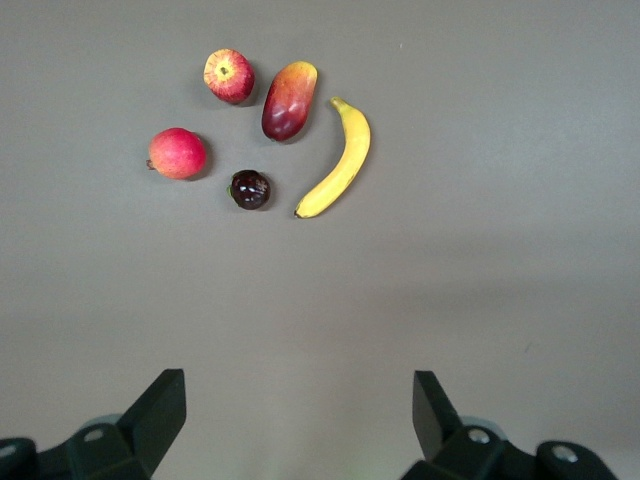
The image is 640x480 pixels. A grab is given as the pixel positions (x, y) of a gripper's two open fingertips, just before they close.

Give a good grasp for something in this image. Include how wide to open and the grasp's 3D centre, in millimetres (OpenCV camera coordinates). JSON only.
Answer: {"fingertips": [[210, 99], [254, 58]], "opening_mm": 88, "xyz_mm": [-135, -244, 570]}

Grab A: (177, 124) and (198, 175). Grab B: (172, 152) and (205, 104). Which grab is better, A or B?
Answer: A

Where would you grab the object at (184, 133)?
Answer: [[171, 183], [185, 124]]

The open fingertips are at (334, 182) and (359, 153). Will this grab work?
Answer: No

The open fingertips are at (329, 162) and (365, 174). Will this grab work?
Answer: Yes

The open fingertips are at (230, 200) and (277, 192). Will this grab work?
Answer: Yes

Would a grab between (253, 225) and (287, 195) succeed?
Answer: No

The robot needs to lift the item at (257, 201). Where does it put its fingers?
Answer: [[250, 216], [254, 164]]

